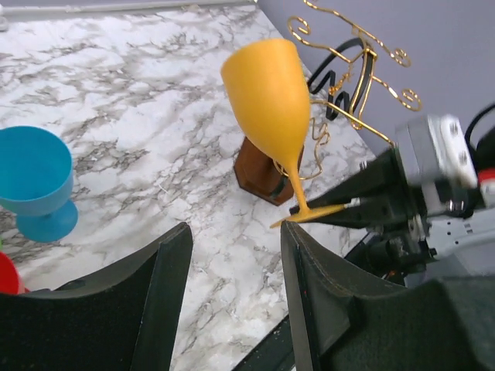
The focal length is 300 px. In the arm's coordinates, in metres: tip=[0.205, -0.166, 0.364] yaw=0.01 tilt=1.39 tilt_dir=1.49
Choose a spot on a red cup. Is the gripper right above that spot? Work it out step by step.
Red cup: pixel (11, 281)
Where the gripper would land: (138, 310)
Error right in the picture ≈ -0.129 m
Error up in the picture ≈ 0.002 m
Picture right, in the arm's axes = (cos(yaw), sin(yaw)) = (cos(0.01), sin(0.01)) = (1.000, 0.010)
Picture up, in the arm's axes = (-sin(yaw), cos(yaw)) = (-0.010, 1.000)
Move = error right · picture right + error up · picture up = -0.129 · (1.000, 0.010) + 0.002 · (-0.010, 1.000) = (-0.129, 0.001) m
Target = tip + move = (0.205, -0.166) + (-0.129, 0.001) = (0.076, -0.165) m
Distance to move = √((-0.129)² + 0.001²) = 0.129 m
Lined up (within 0.02 m)? 0.129 ≥ 0.02, so no
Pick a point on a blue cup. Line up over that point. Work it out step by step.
Blue cup: pixel (36, 177)
Where the gripper would land: (138, 310)
Error right in the picture ≈ -0.153 m
Error up in the picture ≈ 0.136 m
Picture right, in the arm's axes = (cos(yaw), sin(yaw)) = (cos(0.01), sin(0.01)) = (1.000, 0.010)
Picture up, in the arm's axes = (-sin(yaw), cos(yaw)) = (-0.010, 1.000)
Move = error right · picture right + error up · picture up = -0.153 · (1.000, 0.010) + 0.136 · (-0.010, 1.000) = (-0.154, 0.134) m
Target = tip + move = (0.205, -0.166) + (-0.154, 0.134) = (0.051, -0.032) m
Distance to move = √((-0.154)² + 0.134²) = 0.204 m
Already lined up (within 0.02 m)? 0.204 ≥ 0.02, so no
